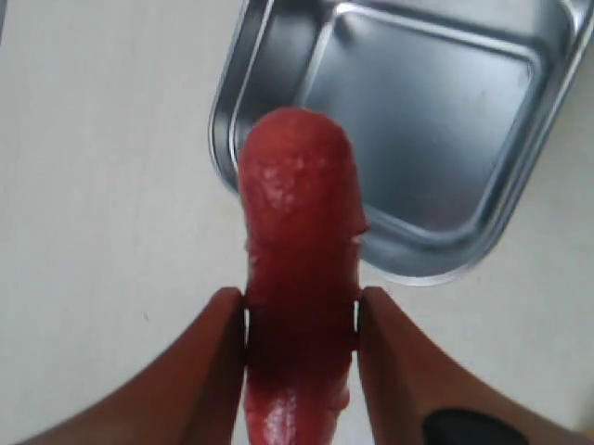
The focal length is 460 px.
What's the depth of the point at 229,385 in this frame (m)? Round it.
It's about 0.07 meters away.
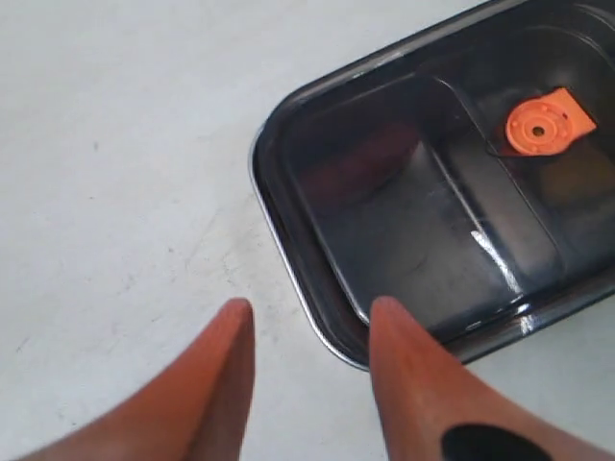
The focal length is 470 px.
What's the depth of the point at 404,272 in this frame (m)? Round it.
It's about 0.29 meters away.
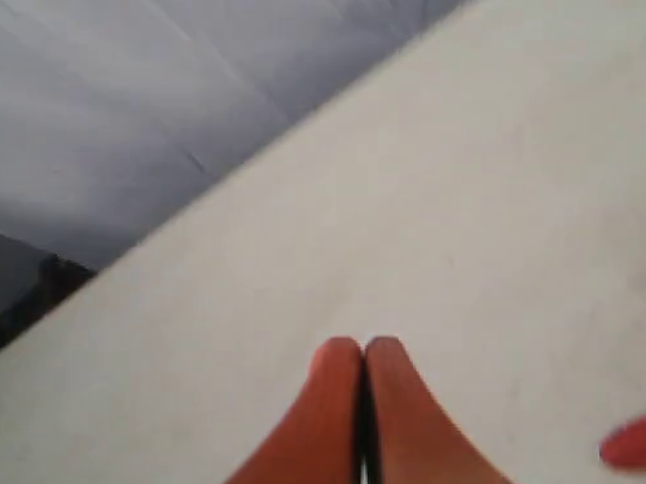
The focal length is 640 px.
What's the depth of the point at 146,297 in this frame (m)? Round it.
It's about 0.64 meters away.
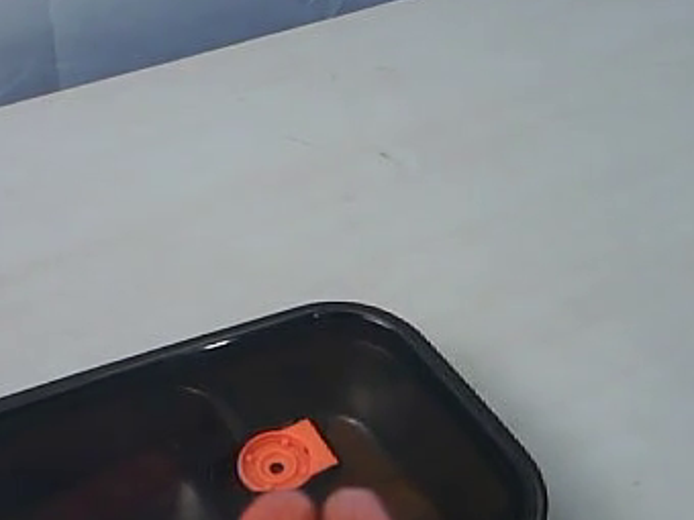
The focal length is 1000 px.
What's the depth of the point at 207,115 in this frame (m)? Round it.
It's about 0.78 meters away.
